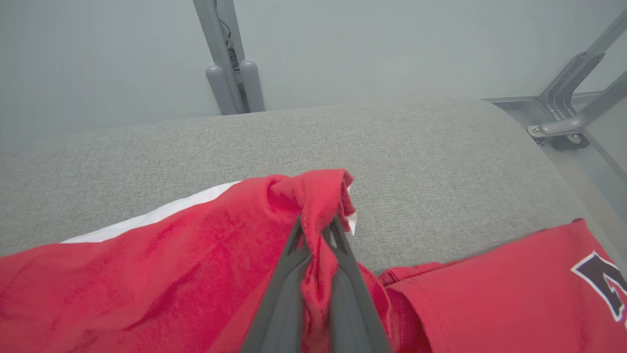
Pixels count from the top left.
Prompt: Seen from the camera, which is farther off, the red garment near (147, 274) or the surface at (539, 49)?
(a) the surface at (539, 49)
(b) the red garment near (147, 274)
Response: a

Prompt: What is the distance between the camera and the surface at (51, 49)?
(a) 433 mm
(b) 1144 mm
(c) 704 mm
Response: a

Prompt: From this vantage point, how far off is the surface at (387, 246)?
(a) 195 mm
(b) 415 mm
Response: a

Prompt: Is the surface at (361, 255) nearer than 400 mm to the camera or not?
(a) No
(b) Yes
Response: b

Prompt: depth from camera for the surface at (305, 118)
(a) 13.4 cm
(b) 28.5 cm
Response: b

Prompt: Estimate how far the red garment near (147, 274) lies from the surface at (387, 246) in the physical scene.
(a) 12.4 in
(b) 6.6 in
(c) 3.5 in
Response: b

